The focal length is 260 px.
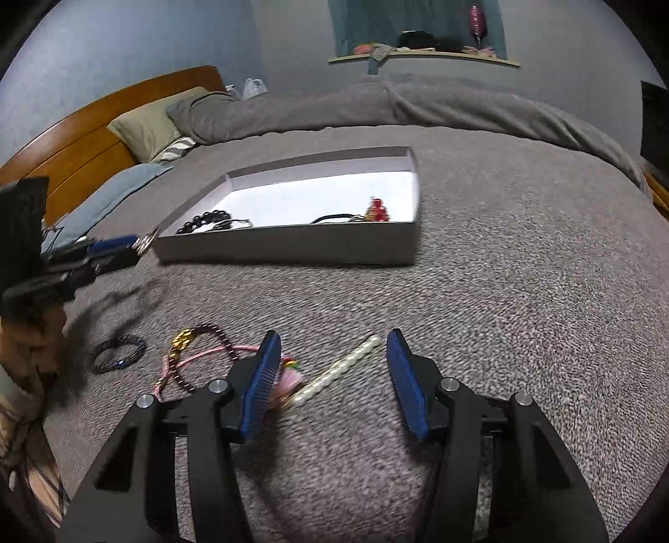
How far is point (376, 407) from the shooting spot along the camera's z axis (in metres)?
0.105

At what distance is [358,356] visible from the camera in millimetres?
126

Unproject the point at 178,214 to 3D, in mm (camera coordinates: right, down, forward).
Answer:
(-205, -80, 295)

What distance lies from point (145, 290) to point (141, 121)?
50.24 inches

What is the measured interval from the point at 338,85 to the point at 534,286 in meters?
2.380

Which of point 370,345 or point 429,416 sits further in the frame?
point 370,345

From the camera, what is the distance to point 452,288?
0.151m

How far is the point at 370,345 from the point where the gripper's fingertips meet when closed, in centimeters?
1.9

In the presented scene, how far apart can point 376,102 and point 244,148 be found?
0.402m

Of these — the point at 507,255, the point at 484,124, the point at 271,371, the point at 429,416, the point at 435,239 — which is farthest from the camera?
the point at 484,124

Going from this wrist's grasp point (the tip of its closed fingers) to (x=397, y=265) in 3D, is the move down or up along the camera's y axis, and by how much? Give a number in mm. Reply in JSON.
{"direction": "up", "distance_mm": 43}

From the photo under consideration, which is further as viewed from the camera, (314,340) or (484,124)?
(484,124)

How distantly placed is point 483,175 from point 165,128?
1364 millimetres

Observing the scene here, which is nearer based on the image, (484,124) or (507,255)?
(507,255)

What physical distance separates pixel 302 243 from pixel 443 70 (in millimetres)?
2221

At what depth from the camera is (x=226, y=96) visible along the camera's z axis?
112.4 centimetres

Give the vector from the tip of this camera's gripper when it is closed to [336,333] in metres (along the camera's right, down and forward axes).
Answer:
(0.002, -0.003, 0.013)

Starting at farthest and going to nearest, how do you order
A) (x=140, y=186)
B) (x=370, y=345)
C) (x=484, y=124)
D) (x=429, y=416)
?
(x=140, y=186) > (x=484, y=124) > (x=370, y=345) > (x=429, y=416)

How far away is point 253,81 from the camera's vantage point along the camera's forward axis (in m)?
1.682

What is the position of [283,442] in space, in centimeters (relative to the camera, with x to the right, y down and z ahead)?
(-2.2, 7.7, 9.8)

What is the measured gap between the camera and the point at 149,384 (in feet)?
0.422

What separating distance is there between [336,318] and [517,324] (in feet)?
0.356

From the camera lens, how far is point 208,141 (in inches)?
36.99

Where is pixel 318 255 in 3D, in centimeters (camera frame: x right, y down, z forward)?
(-0.9, -1.4, 19.2)

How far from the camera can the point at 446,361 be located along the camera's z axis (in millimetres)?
114

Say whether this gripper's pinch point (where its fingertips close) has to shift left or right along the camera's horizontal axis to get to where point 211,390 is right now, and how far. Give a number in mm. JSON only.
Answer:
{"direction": "left", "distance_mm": 39}

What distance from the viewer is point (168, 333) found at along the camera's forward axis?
0.543 ft
